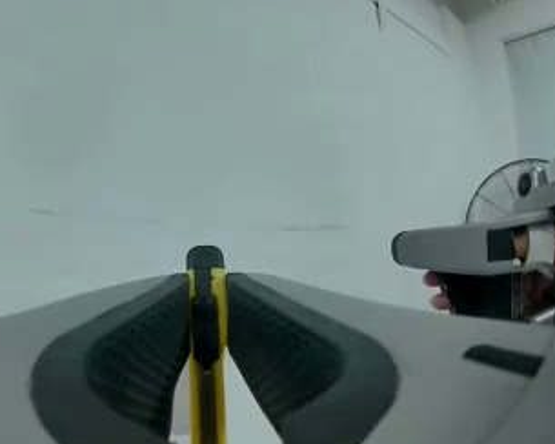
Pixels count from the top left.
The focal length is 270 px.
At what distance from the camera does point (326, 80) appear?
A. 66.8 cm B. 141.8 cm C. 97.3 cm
C
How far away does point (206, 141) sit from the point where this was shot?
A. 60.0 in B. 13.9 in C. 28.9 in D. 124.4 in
C
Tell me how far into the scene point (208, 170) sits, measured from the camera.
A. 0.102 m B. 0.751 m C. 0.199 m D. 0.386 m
B
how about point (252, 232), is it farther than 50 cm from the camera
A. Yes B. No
A
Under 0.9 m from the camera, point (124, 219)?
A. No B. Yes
B
